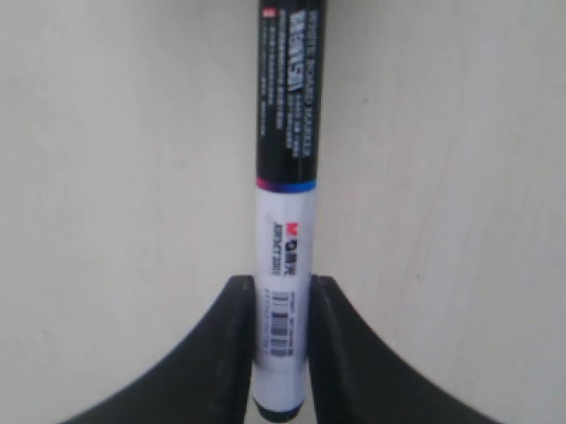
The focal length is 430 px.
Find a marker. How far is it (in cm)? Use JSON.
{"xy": [292, 24], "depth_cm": 8.4}
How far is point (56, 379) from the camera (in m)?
0.190
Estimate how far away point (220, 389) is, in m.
0.067
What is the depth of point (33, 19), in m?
0.130
